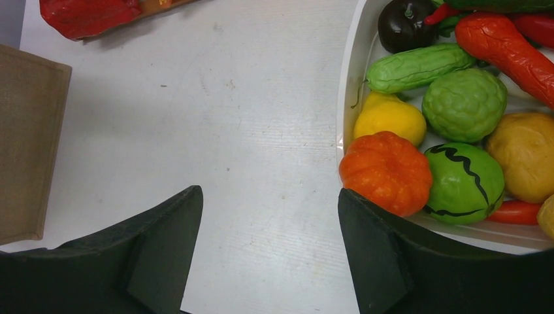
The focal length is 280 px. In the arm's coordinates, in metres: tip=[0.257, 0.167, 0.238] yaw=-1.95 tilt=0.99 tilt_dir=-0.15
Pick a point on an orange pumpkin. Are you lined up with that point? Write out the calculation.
Orange pumpkin: pixel (386, 171)
Where the gripper would land, going straight down: (330, 183)
Error right in the image: about 0.063 m
Error up in the image: about 0.012 m
Image right, in the arm's axes = (cos(yaw), sin(yaw)) = (cos(-1.95), sin(-1.95)) = (-0.370, -0.929)
Image up, in the arm's axes = (-sin(yaw), cos(yaw)) = (0.929, -0.370)
Move = error right * image right + error up * image up = 0.063 * (-0.370, -0.929) + 0.012 * (0.929, -0.370) = (-0.012, -0.063) m
New position = tip + move = (0.257, 0.167) + (-0.012, -0.063) = (0.245, 0.104) m
Distance to move = sqrt((-0.012)^2 + (-0.063)^2) = 0.064 m
Lined up (within 0.02 m)? 0.064 >= 0.02, so no
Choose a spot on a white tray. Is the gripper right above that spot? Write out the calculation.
White tray: pixel (347, 98)
Where the gripper would land, going straight down: (330, 183)
Error right in the image: about 0.029 m
Error up in the image: about 0.091 m
Image right, in the arm's axes = (cos(yaw), sin(yaw)) = (cos(-1.95), sin(-1.95)) = (-0.370, -0.929)
Image up, in the arm's axes = (-sin(yaw), cos(yaw)) = (0.929, -0.370)
Move = error right * image right + error up * image up = 0.029 * (-0.370, -0.929) + 0.091 * (0.929, -0.370) = (0.074, -0.061) m
New position = tip + move = (0.257, 0.167) + (0.074, -0.061) = (0.331, 0.106) m
Distance to move = sqrt(0.074^2 + (-0.061)^2) = 0.096 m
Lined up (within 0.02 m)? 0.096 >= 0.02, so no
